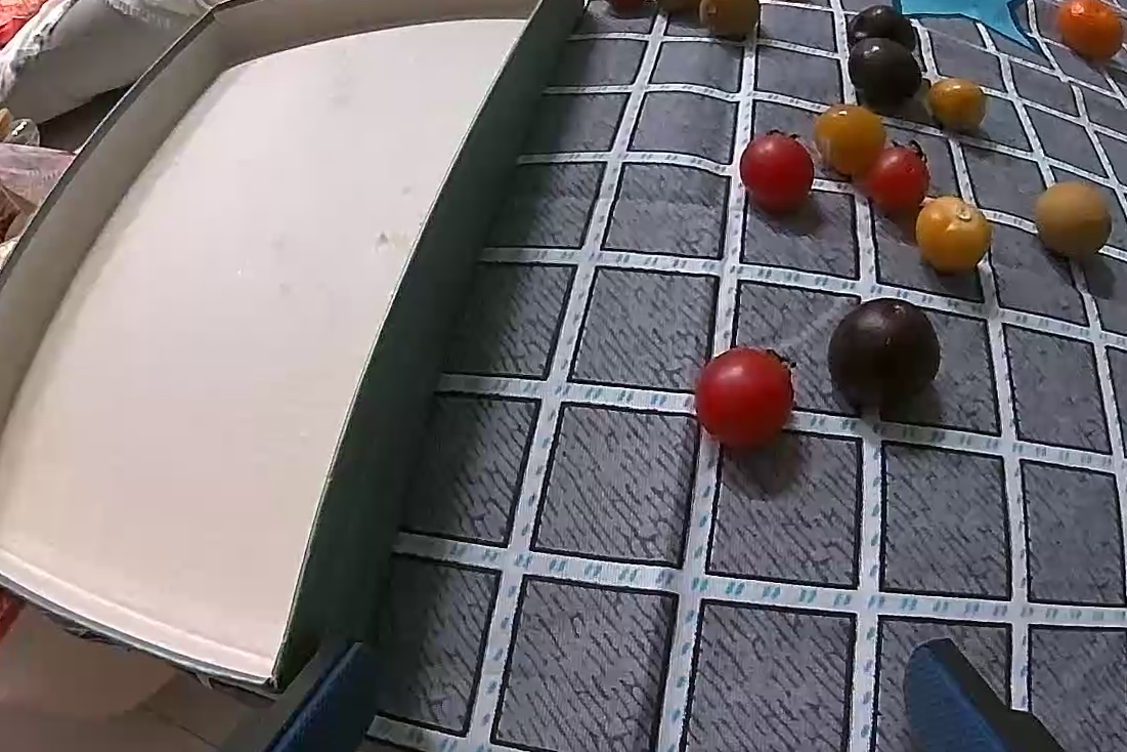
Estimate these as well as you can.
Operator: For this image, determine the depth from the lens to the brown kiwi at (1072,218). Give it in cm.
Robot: 15.5 centimetres
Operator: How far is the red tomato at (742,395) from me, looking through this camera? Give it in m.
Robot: 0.134 metres
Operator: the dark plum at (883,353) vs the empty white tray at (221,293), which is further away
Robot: The empty white tray
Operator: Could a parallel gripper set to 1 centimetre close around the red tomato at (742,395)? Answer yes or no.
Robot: No
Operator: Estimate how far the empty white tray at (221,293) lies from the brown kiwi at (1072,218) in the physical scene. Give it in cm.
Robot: 27.6 centimetres
